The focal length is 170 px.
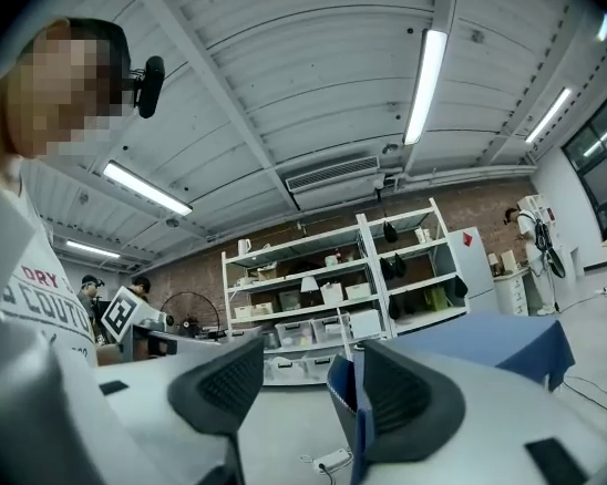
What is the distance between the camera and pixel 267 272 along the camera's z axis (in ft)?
6.74

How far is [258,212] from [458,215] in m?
3.52

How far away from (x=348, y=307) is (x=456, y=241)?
1.68 m

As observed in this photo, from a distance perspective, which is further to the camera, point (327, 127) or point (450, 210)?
point (450, 210)

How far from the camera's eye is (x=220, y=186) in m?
2.22

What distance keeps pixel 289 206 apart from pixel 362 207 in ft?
4.27

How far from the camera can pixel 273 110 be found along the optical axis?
143.1cm

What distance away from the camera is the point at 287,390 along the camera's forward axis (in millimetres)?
1590

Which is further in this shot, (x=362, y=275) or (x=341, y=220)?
(x=341, y=220)

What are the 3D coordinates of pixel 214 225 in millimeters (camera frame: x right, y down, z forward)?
(-1778, -359, 3143)

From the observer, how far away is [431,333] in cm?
64.8

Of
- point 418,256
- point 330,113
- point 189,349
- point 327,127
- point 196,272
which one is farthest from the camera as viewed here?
point 196,272

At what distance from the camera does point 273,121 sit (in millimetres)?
1550

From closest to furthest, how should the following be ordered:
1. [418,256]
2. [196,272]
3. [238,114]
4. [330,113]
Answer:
[238,114], [330,113], [418,256], [196,272]

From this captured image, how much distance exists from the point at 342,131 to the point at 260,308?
7.877 feet

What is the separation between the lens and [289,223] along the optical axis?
288.6cm

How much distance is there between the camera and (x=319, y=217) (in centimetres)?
277.9

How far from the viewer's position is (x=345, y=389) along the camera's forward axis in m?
0.49

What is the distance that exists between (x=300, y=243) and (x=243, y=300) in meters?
1.46

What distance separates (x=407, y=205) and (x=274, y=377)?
3137mm

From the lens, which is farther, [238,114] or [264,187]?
[264,187]

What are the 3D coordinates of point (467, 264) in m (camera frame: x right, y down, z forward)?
(1.944, 0.221, 1.463)

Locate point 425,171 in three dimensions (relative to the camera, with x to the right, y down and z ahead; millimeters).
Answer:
(2193, -1340, 2505)
